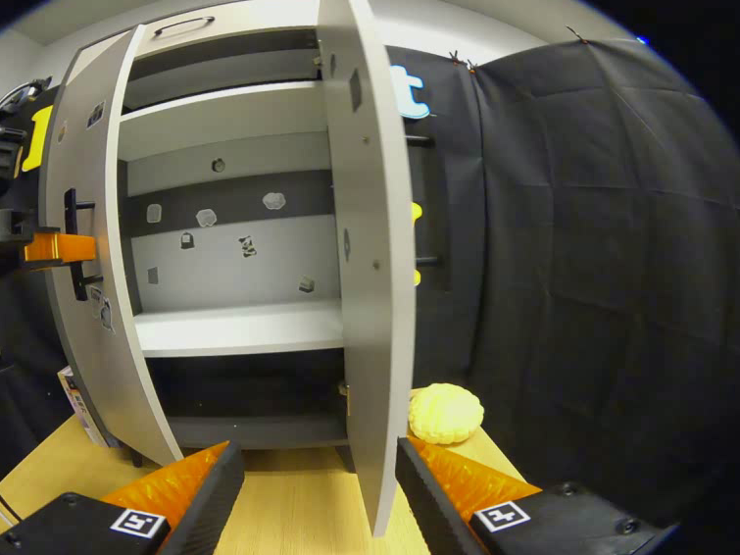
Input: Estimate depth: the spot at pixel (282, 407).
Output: About 53.4 cm
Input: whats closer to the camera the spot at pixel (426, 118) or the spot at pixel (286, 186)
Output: The spot at pixel (286, 186)
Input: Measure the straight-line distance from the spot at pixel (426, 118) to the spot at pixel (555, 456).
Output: About 122.1 cm
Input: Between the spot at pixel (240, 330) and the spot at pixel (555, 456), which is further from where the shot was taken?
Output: The spot at pixel (555, 456)
